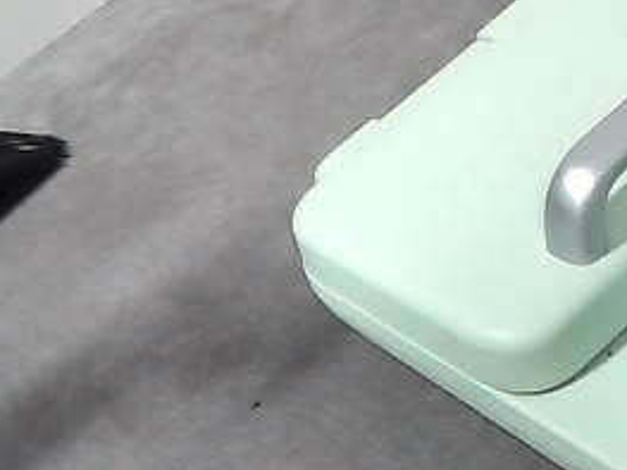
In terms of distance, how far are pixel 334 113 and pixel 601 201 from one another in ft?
1.041

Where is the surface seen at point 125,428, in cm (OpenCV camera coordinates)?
(-10.3, 10.6, 57.9)

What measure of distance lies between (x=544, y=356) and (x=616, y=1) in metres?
0.213

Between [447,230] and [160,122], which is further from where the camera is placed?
[160,122]

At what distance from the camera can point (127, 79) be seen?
844 millimetres

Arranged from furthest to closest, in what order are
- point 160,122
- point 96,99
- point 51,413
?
point 96,99 → point 160,122 → point 51,413

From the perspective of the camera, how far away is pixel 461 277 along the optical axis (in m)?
0.460

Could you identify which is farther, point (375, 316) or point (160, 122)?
point (160, 122)

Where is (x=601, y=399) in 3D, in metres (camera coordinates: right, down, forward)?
(0.114, 0.066, 0.433)

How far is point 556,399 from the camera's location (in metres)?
0.441

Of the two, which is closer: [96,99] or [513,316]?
[513,316]

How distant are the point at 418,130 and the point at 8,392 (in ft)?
0.951

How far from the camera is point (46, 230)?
735 millimetres

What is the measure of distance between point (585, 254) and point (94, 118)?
0.482 m

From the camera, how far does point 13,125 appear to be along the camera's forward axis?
852mm

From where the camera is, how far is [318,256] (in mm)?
512

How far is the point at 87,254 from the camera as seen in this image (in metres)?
0.703

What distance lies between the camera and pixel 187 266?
66.1 centimetres

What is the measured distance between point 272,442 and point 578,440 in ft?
0.560

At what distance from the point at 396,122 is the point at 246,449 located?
183 mm

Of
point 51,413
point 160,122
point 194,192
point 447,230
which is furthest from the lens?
point 160,122

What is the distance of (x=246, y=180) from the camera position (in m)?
0.704

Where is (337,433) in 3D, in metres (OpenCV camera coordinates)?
(0.012, 0.099, 0.532)
